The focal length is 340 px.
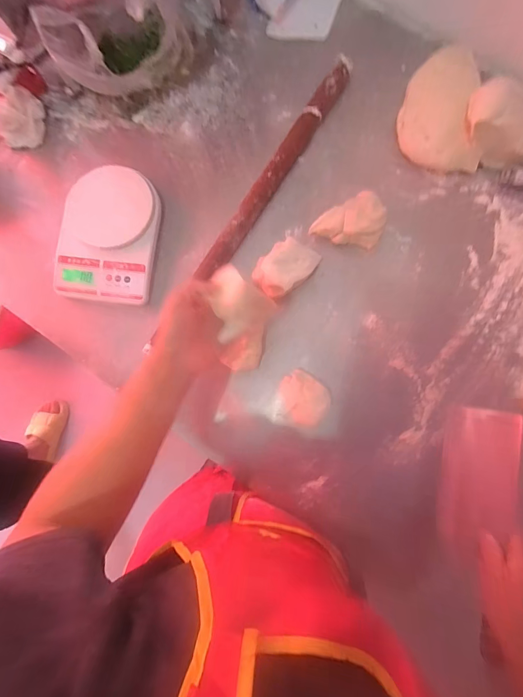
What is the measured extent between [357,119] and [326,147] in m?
0.067

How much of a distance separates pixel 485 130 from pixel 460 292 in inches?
8.76

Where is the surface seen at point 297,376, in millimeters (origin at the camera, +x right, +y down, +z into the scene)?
(55, 45, 500)

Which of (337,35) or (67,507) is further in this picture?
(337,35)

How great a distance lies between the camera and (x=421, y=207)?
54.7cm

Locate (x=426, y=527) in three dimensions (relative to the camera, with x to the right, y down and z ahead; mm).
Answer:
(245, 268, 475)

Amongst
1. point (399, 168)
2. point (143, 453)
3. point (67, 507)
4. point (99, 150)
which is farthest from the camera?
point (99, 150)

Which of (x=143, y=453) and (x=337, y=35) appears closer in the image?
(x=143, y=453)

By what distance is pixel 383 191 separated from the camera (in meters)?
0.554

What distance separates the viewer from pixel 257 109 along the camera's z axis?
60.0 cm

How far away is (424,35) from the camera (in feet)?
1.905

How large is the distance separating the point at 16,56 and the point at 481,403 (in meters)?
0.903

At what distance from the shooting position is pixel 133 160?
61.3 centimetres

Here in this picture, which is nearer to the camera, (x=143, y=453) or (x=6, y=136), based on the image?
(x=143, y=453)

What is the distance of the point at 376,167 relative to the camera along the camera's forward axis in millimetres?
566

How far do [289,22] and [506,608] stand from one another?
90.1 centimetres

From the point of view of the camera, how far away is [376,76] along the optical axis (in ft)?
1.885

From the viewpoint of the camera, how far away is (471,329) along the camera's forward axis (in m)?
0.516

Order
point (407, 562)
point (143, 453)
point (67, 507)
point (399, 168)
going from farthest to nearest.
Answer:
point (399, 168)
point (407, 562)
point (143, 453)
point (67, 507)

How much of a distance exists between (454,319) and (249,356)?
0.327 m

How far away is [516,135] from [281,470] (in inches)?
23.73

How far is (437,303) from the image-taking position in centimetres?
52.6

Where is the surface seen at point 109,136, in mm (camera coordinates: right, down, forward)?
(-259, -360, 621)
